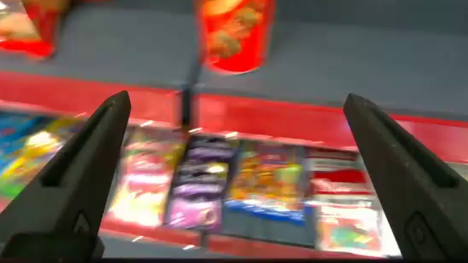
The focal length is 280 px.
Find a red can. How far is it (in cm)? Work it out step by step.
Pixel: (236, 8)
Endpoints: (197, 15), (273, 15)
Apparent span = 273 - 197 = 76 px
True span ≈ 6.9 cm
Depth = focal length * true span / apparent span = 280 * 6.9 / 76 = 25.4 cm
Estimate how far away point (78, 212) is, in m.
0.08
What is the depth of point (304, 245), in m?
0.56
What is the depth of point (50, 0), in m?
0.34
